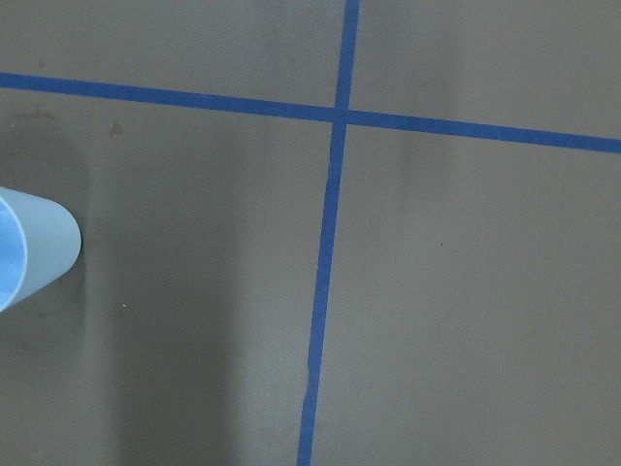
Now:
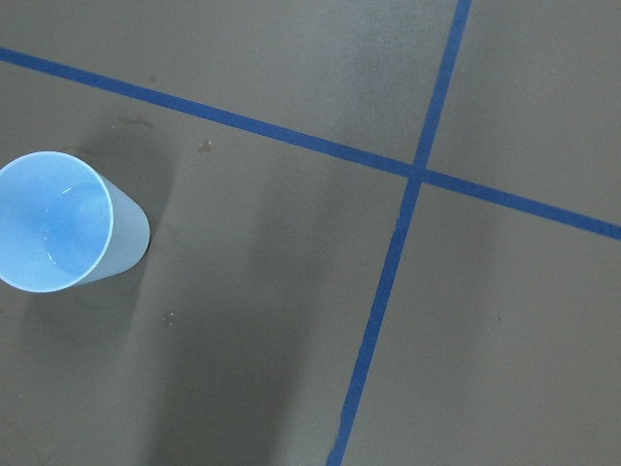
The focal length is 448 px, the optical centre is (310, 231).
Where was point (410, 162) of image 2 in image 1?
[332, 106]
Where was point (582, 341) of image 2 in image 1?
[522, 251]
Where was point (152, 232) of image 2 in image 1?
[82, 228]
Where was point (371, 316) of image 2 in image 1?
[319, 268]
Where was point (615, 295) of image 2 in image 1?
[549, 201]
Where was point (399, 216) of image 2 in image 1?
[329, 164]
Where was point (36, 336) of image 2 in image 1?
out of view
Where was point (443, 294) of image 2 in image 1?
[386, 233]
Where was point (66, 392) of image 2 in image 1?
[39, 398]
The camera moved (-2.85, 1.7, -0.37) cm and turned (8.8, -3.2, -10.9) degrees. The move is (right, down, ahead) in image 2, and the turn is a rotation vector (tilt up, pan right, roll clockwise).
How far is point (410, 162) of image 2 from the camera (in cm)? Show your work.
In image 1: (332, 106)
Lens distortion: small
Corrected for the turn = (332, 106) rotated by (-8.8, 3.2, 10.9) degrees = (372, 185)
Parallax in x = 372 - 410 = -38 px
Pixels from centre = 372 - 310 = 62 px
Depth = (focal length × move right - pixels from centre × move ahead) / parallax = (448 × (-2.85) - 62 × (-0.37)) / (-38) = (-1276.8 - (-22.94)) / (-38) = -1253.86 / (-38) = 33.0 cm
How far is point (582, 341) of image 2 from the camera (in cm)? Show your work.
In image 1: (522, 251)
Lens distortion: small
Corrected for the turn = (522, 251) rotated by (-8.8, 3.2, 10.9) degrees = (545, 367)
Parallax in x = 545 - 582 = -37 px
Pixels from centre = 545 - 310 = 235 px
Depth = (focal length × move right - pixels from centre × move ahead) / parallax = (448 × (-2.85) - 235 × (-0.37)) / (-37) = (-1276.8 - (-86.95)) / (-37) = -1189.85 / (-37) = 32.2 cm
